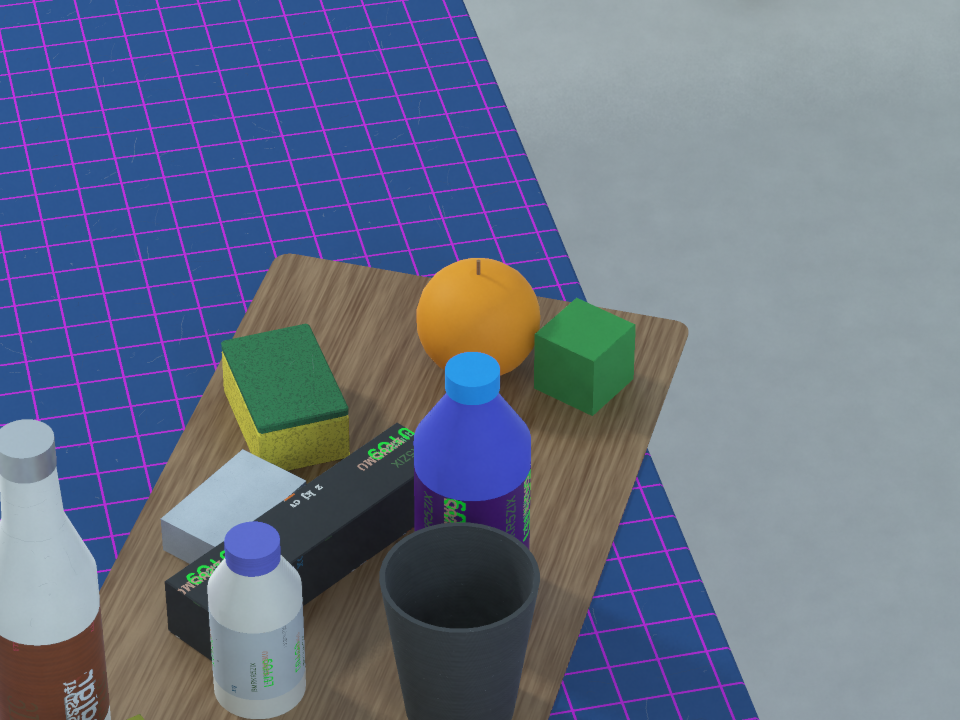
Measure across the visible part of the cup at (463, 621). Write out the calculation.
Actual span ~ 7.7 cm
Endpoints: (387, 621), (531, 621)
Span in pixels = 531 - 387 = 144 px
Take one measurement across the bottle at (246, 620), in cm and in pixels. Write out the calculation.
Actual span ~ 5.1 cm
Endpoints: (209, 622), (302, 617)
Span in pixels = sqrt((302 - 209)**2 + (622 - 617)**2) = 93 px
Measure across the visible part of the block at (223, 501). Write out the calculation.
Actual span ~ 8.2 cm
Endpoints: (163, 542), (276, 466)
Span in pixels = sqrt((276 - 163)**2 + (542 - 466)**2) = 136 px
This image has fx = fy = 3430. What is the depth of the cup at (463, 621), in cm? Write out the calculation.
Depth = focal length * actual span / span in pixels = 3430 * 7.7 / 144 = 183.4 cm
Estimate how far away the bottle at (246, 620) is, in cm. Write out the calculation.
Depth = focal length * actual span / span in pixels = 3430 * 5.1 / 93 = 188.1 cm
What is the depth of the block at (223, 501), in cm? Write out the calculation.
Depth = focal length * actual span / span in pixels = 3430 * 8.2 / 136 = 206.8 cm
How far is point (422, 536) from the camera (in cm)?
186.9
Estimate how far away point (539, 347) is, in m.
2.09
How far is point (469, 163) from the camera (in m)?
2.30
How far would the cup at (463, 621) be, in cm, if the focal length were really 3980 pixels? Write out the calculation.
Depth = focal length * actual span / span in pixels = 3980 * 7.7 / 144 = 212.8 cm
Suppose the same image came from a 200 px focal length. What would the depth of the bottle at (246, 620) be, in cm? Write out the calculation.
Depth = focal length * actual span / span in pixels = 200 * 5.1 / 93 = 11.0 cm
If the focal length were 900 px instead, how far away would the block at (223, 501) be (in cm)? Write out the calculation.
Depth = focal length * actual span / span in pixels = 900 * 8.2 / 136 = 54.3 cm
